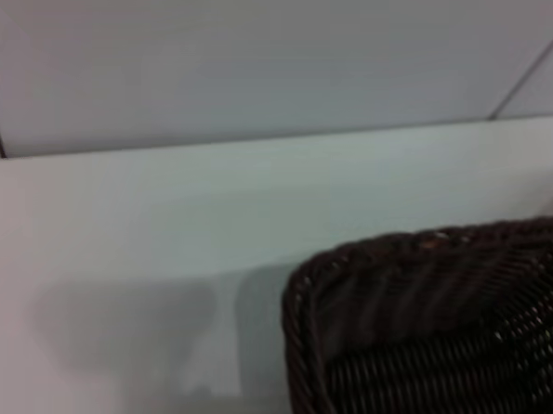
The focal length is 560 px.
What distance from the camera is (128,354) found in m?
0.345

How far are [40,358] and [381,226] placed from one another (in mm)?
252

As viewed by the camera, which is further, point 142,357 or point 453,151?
point 453,151

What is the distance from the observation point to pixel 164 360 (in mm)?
347

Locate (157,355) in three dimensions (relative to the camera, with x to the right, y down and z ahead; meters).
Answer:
(-0.073, 0.092, 0.347)

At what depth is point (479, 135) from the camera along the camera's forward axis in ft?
1.658

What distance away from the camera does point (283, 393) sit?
352mm

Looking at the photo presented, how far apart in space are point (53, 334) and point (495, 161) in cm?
37.5

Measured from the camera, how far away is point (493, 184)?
1.569ft

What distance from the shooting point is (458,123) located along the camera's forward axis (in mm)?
507

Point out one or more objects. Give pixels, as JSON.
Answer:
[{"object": "brown basket", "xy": [438, 333]}]

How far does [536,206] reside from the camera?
47.5 cm

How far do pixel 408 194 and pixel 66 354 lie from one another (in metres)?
0.276

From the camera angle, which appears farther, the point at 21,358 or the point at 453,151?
the point at 453,151

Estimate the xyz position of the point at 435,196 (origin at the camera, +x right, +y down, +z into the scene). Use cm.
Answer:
(12.7, -0.9, 45.8)

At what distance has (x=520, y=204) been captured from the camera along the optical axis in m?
0.472

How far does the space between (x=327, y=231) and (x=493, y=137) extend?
0.636ft
